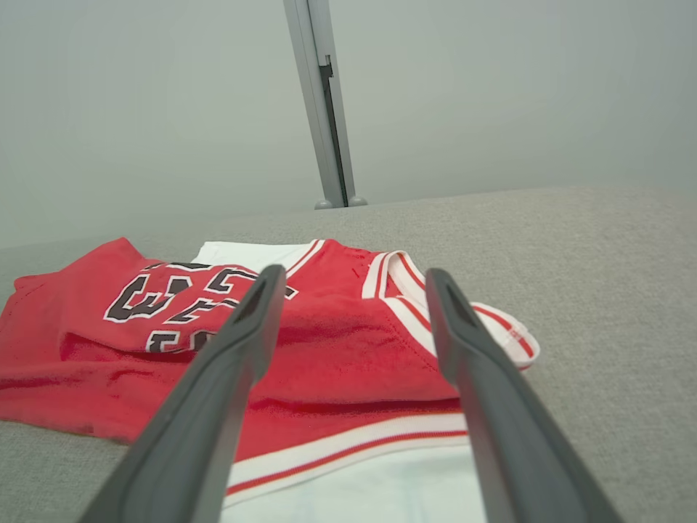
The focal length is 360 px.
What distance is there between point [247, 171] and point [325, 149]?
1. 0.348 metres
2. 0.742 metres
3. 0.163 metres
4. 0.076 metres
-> 3.
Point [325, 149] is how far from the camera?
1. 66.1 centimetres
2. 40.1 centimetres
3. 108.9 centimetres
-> 1.
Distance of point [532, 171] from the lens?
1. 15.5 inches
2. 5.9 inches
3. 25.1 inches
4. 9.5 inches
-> 3.
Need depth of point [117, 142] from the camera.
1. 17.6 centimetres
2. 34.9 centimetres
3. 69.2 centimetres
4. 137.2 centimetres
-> 3.
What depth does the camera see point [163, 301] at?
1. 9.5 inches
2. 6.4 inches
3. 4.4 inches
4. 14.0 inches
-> 1.
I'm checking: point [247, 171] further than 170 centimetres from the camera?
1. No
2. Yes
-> 1.
